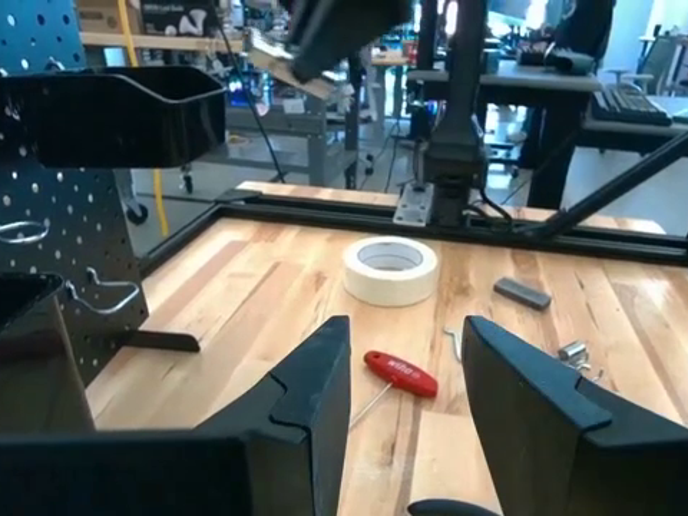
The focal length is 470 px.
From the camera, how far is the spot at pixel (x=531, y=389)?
Approx. 69 mm.

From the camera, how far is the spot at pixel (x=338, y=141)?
Approx. 2754 mm.

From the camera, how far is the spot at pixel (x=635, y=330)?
Approx. 497 mm.

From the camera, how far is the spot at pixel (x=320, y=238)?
Approx. 707 mm.

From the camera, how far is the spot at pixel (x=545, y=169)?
Approx. 1119 mm.

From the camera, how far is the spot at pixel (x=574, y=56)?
Approx. 1176 mm.

